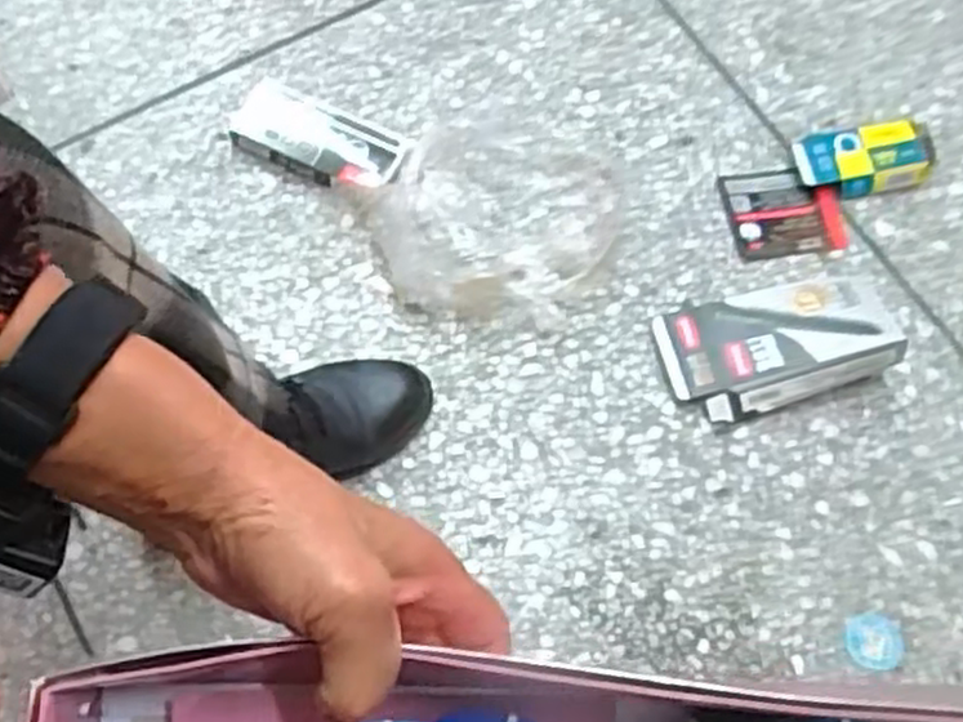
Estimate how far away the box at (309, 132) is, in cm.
91.0
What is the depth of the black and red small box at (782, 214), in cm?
89.7
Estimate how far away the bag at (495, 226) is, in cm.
87.9
